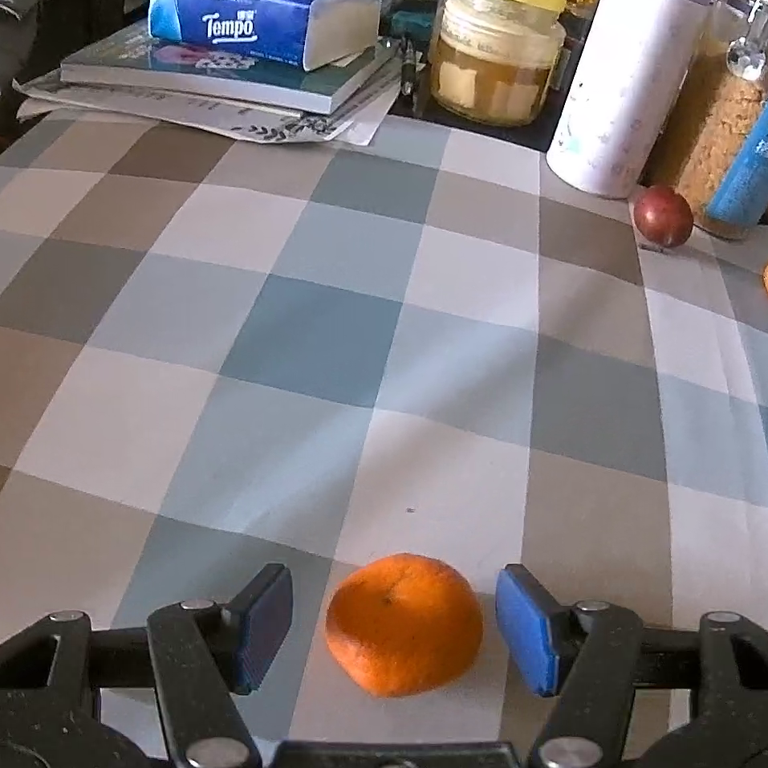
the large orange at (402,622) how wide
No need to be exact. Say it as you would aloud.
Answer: Forty-three millimetres
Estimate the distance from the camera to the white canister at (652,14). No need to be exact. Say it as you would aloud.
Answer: Two hundred forty-nine millimetres
